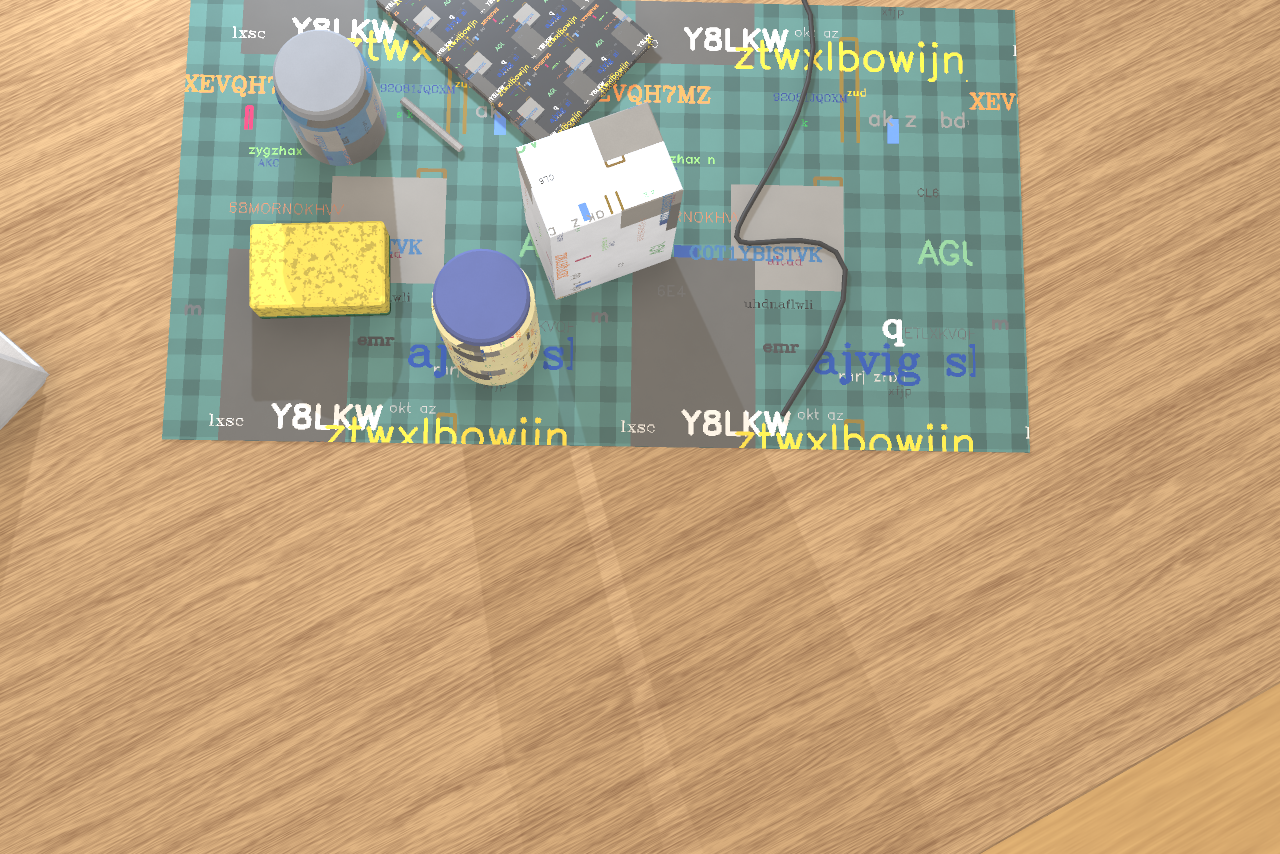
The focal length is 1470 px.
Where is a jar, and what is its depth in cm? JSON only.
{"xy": [329, 97], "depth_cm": 102.6}
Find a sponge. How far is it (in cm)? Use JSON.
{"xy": [320, 269], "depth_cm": 107.6}
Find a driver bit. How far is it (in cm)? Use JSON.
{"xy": [431, 124], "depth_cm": 112.8}
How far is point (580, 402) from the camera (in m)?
1.101
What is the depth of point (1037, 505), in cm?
110.0
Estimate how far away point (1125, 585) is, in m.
1.093
